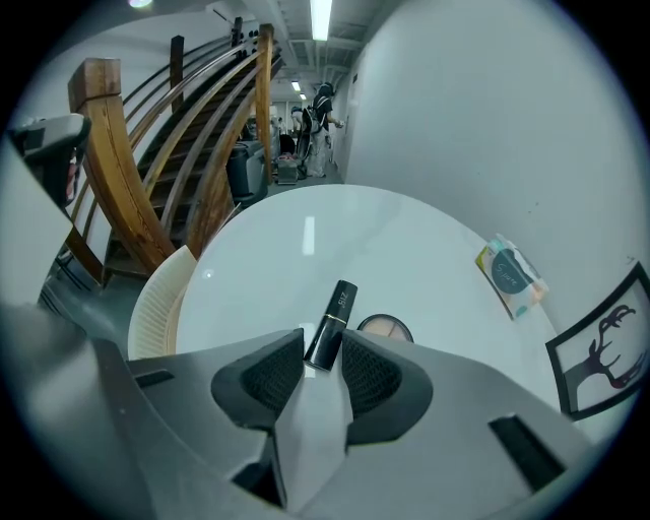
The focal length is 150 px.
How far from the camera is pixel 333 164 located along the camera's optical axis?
3.518m

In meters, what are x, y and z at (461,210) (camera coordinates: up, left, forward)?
(0.160, -0.462, 0.405)

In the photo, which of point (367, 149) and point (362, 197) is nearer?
point (362, 197)

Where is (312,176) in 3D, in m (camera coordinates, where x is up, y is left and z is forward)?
(1.508, 0.227, 2.629)

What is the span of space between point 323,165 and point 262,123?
1.253 metres

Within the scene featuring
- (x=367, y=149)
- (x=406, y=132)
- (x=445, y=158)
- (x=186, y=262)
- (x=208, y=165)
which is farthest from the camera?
(x=367, y=149)

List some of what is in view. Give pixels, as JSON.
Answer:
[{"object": "compact", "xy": [384, 329]}, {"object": "lipstick", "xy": [334, 323]}]

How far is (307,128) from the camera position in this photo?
188.4cm

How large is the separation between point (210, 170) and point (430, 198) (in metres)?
1.495

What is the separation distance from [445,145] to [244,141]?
1.837 metres

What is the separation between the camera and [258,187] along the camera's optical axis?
1.674 m

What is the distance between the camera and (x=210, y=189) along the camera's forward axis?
40.22 inches

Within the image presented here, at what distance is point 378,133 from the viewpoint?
1.017 meters

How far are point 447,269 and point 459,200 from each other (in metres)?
0.405

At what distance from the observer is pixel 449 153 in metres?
0.417

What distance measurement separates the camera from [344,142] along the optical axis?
2.353 m

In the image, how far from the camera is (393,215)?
289mm

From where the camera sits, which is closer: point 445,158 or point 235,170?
point 445,158
